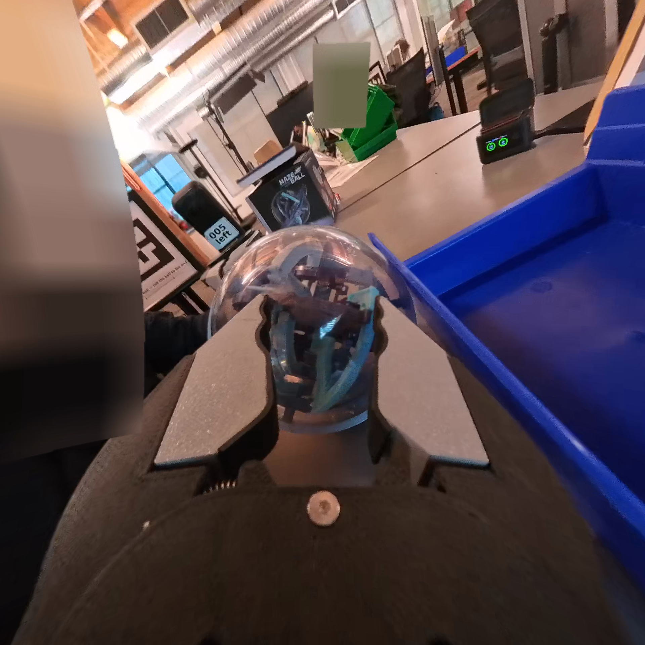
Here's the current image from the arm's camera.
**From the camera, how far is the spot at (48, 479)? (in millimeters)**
approx. 284 millimeters

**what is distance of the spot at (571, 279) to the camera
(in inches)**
approx. 9 inches

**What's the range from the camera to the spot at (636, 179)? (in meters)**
approx. 0.22 meters

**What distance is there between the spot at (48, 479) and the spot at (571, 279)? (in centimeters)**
approx. 54 centimeters

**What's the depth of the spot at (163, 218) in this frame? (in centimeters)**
approx. 482 centimeters

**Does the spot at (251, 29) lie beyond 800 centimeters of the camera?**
nope

